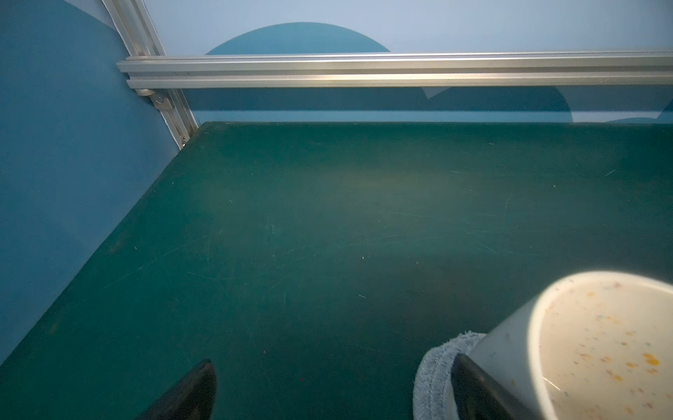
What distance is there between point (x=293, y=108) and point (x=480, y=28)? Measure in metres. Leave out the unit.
0.268
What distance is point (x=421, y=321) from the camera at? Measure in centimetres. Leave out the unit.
17.9
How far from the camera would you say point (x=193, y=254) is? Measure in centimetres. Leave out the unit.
22.3
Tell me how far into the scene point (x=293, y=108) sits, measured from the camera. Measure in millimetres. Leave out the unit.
371
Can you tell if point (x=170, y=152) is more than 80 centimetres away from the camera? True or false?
false
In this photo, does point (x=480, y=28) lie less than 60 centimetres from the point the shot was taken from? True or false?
true
